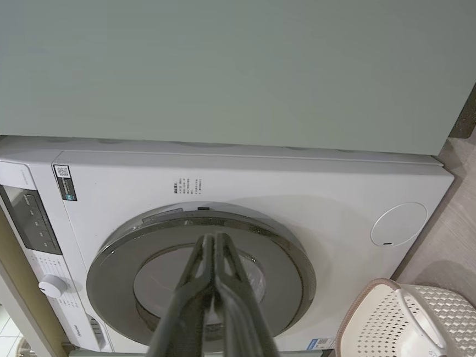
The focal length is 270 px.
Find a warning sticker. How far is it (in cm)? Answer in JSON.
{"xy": [187, 186], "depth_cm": 44.2}
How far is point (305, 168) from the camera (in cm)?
44.8
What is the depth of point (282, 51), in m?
0.350
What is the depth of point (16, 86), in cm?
35.9
